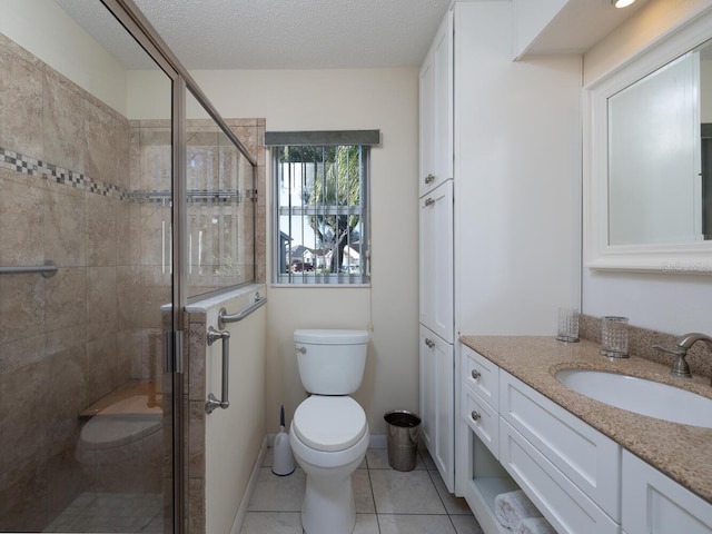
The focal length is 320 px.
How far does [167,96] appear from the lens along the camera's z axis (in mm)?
1079

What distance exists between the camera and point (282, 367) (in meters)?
2.10

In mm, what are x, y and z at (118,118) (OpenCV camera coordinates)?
(-719, -450, 968)

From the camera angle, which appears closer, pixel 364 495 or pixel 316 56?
pixel 364 495

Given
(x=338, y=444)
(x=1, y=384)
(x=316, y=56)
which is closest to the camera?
(x=1, y=384)

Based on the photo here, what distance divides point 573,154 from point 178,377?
187 cm

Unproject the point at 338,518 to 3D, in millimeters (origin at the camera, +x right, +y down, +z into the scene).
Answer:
(-75, 1097, 1392)

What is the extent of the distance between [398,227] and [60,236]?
166 centimetres

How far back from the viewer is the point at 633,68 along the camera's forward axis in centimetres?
121

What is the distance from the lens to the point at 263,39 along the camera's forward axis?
1797mm

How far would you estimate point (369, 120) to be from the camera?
2096 millimetres

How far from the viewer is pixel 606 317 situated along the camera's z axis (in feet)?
3.90

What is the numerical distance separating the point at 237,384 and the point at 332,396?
0.57 metres

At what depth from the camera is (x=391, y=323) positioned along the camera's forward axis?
211 centimetres

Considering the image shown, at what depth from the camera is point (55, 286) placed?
83 cm

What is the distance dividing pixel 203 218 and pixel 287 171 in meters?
0.95

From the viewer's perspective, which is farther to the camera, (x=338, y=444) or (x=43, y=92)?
(x=338, y=444)

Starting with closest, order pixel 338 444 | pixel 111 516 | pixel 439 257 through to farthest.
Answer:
pixel 111 516, pixel 338 444, pixel 439 257

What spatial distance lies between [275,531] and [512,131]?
82.8 inches

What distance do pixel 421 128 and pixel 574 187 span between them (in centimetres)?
94

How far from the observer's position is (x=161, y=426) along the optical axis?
1035mm

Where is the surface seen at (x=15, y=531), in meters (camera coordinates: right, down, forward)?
(-0.79, 0.61, 0.74)

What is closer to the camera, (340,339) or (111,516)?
(111,516)
